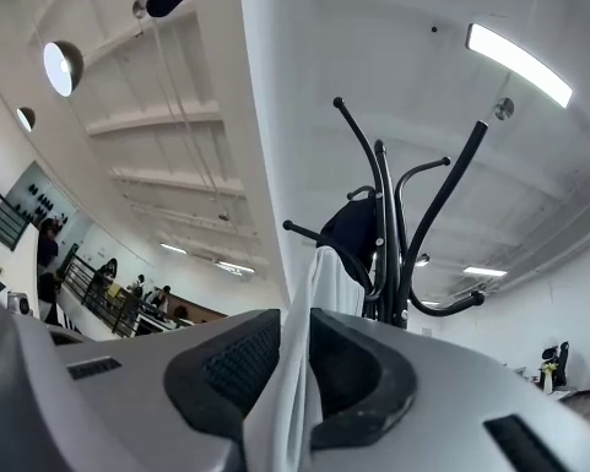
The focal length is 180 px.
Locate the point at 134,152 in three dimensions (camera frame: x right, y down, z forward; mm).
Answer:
(-3846, -1903, 3325)

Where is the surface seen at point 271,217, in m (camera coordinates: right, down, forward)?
(-0.197, -0.154, 1.553)

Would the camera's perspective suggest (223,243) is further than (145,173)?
Yes

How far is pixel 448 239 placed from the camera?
330.4cm

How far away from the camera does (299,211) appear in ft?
12.08

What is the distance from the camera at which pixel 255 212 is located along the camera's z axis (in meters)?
1.55

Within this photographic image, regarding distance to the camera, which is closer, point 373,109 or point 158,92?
point 373,109

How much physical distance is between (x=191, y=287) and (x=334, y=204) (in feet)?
17.10

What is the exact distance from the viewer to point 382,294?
21.9 cm

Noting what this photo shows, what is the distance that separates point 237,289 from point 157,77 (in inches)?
226.78

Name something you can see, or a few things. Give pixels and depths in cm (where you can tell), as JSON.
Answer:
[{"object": "rack", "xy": [395, 253], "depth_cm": 23.9}, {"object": "grey cloth", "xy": [297, 394]}]

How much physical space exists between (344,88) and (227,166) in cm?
239.7

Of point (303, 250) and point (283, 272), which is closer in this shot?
point (283, 272)

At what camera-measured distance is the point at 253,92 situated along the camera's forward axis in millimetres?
689

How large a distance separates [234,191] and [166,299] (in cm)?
314.3

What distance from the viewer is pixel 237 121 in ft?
2.75

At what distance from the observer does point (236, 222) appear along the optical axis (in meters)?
4.54

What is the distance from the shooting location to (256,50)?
58.9 cm
